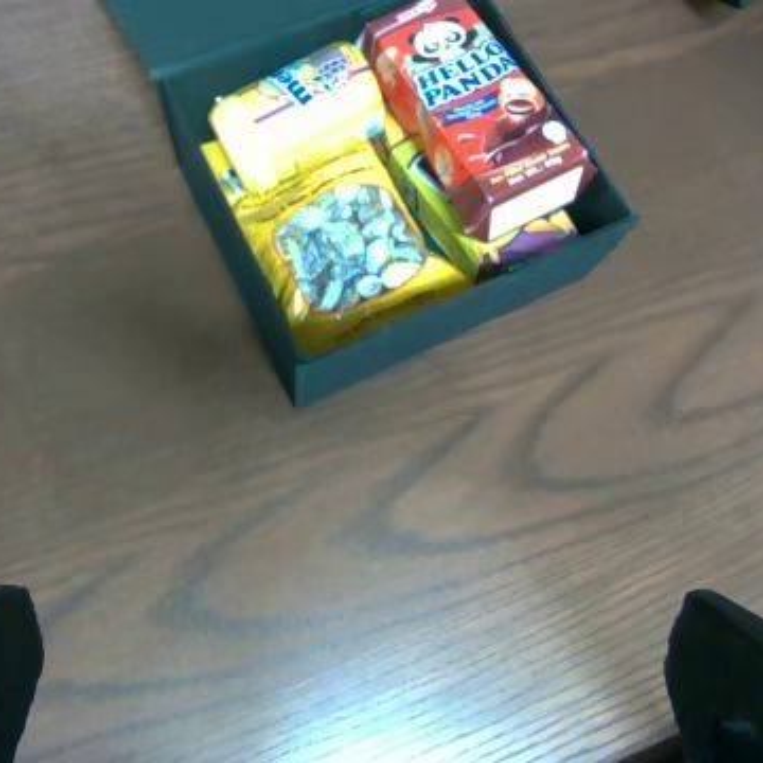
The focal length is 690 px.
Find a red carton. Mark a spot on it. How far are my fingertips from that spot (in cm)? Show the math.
Where the fingertips would meet: pixel (343, 627), depth ≈ 9.5 cm
Red carton: pixel (509, 160), depth ≈ 34.7 cm
Ahead = object depth − fingertip depth = 34.7 − 9.5 = 25.2 cm
Right of the fingertips ≈ 8.1 cm
Down from the fingertips ≈ -14.6 cm
Total distance = √(ahead² + right² + down²) = √(25.2² + 8.1² + (-14.6)²) = 30.2 cm
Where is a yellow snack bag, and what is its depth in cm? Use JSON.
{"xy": [355, 274], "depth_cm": 39.0}
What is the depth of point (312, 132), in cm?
38.2
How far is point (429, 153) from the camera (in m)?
0.377
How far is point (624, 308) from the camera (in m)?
0.434
